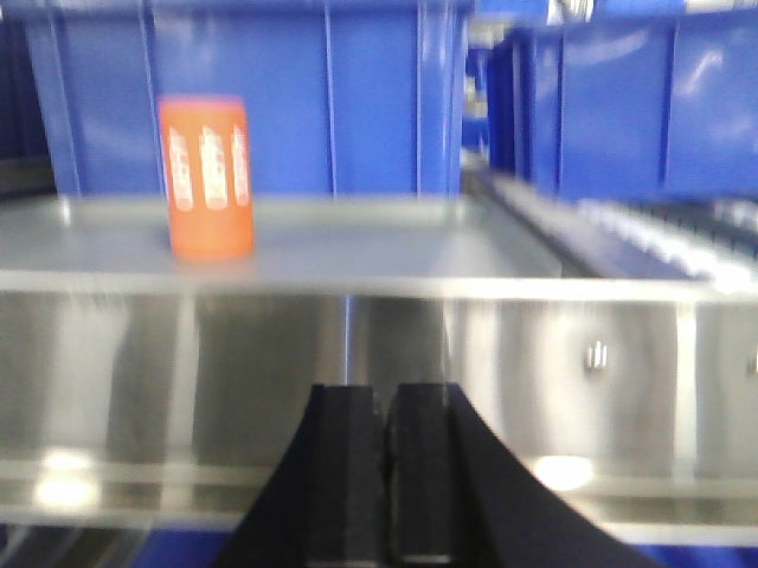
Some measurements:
[request] Does the TCP fall short of the blue bin located at column 348, row 85 after 9.6 inches along its heading?
A) Yes
B) No
[reply] A)
[request] alignment move for the blue bin located at column 348, row 85?
A) left by 0.7 inches and up by 1.5 inches
B) left by 0.7 inches and down by 1.5 inches
[reply] A)
[request] If you want to line up with the orange capacitor, is it a left or a right move?
A) right
B) left
[reply] B)
[request] What is the vertical displacement of the orange capacitor from the gripper axis in the gripper's frame?
A) up by 1.1 inches
B) down by 1.1 inches
[reply] A)
